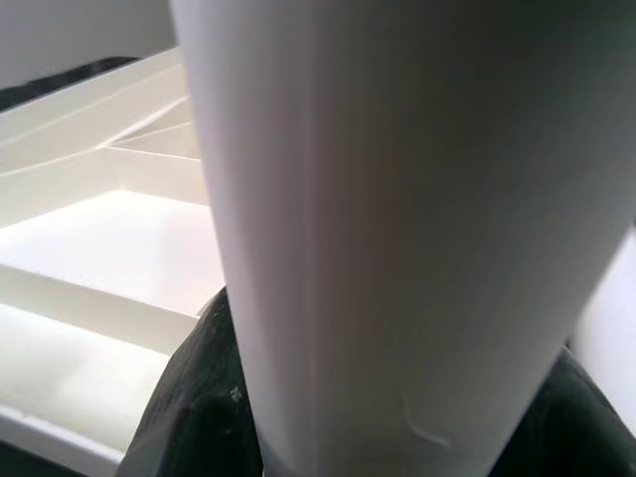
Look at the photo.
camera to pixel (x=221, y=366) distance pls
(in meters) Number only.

0.061

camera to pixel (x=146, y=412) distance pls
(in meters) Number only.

0.061

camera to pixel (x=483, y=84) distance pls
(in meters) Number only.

0.042

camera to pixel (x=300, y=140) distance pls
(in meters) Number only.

0.047

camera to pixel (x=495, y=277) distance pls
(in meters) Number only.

0.052

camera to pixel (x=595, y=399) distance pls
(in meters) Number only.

0.061

